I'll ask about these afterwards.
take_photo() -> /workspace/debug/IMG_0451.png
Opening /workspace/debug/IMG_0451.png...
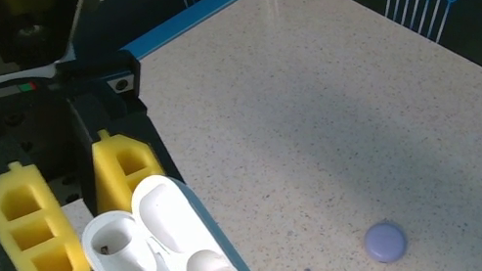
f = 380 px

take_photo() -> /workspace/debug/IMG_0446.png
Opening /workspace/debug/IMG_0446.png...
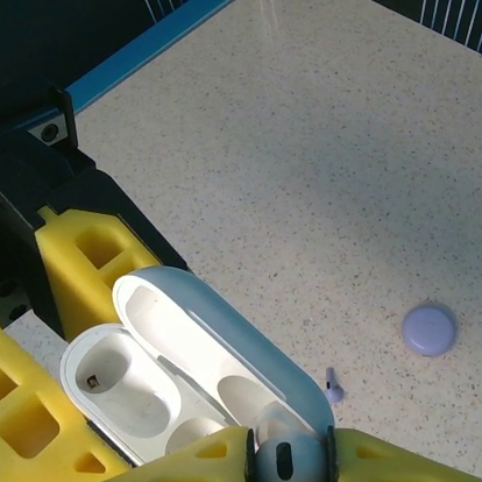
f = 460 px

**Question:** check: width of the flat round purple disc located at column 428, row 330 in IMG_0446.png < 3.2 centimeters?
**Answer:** No

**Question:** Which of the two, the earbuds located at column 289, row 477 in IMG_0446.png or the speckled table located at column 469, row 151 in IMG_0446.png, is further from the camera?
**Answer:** The speckled table is more distant.

